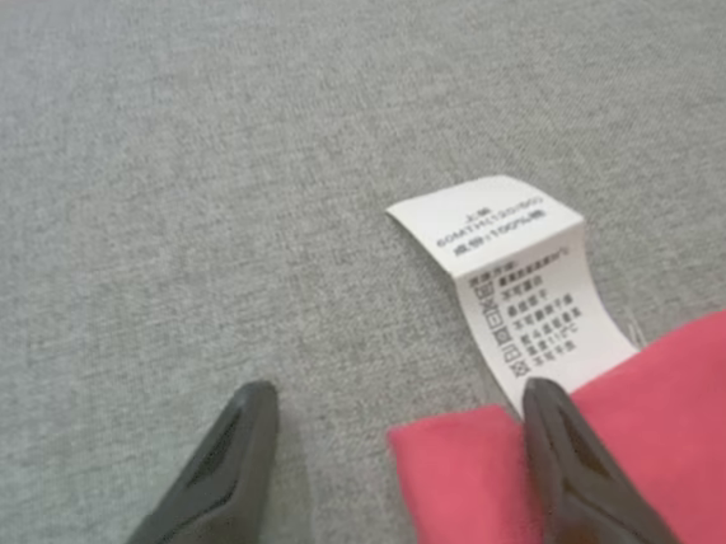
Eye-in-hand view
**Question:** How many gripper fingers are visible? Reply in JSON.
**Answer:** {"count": 2}

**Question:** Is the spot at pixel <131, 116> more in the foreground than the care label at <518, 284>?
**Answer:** No.

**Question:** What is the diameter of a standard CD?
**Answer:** A standard CD is 12 centimetres in diameter.

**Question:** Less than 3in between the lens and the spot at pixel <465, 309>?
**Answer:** No.

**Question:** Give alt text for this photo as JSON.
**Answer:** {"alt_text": "A white care label attached to pinkish-red fabric on a grey woven surface, with dark gripper fingers at the bottom"}

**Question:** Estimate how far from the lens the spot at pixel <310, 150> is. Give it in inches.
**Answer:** Approx. 5.9in.

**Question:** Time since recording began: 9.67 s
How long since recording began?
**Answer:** Recording began 9.67 s ago.

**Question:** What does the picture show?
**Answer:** Two dark gripper fingers are near a pinkish-red piece of fabric with a white printed care label, lying on a grey woven surface.

